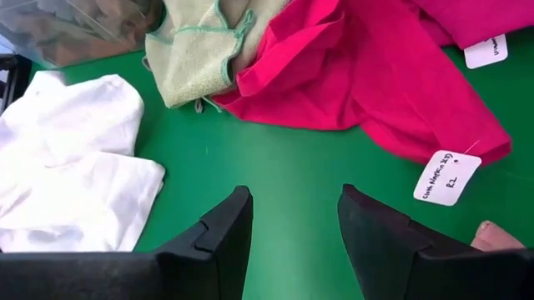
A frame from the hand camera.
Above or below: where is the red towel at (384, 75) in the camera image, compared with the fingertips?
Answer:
Above.
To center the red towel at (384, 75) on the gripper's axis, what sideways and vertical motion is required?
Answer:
Right by 0.098 meters and up by 0.038 meters.
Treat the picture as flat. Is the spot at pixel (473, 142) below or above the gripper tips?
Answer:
Above.
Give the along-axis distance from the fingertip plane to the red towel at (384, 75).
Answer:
0.167 meters.
